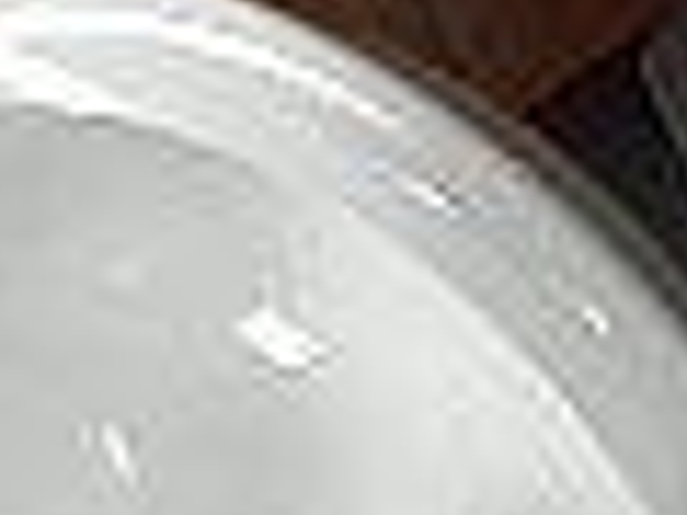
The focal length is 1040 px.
What's the camera's distance to the glossy white dish at (x=97, y=394)? In mm, please. Say it as you would aloud. One hundred eighty-three millimetres.
Distance of point (x=337, y=268) from camera < 400 millimetres? Write 1 for yes and 0 for no. 1
camera to point (x=475, y=440) distance pls
In mm, please. Say it as you would aloud. One hundred sixty-four millimetres.
Given point (x=520, y=280) and point (x=74, y=394), return the one closer to the camera. Point (x=520, y=280).
Which is the more faraway one, point (x=188, y=234) or point (x=601, y=463)? Point (x=188, y=234).
Distance between point (x=188, y=234) and point (x=520, y=280) please
In mm, please. Say it as you would aloud. Sixty-five millimetres.
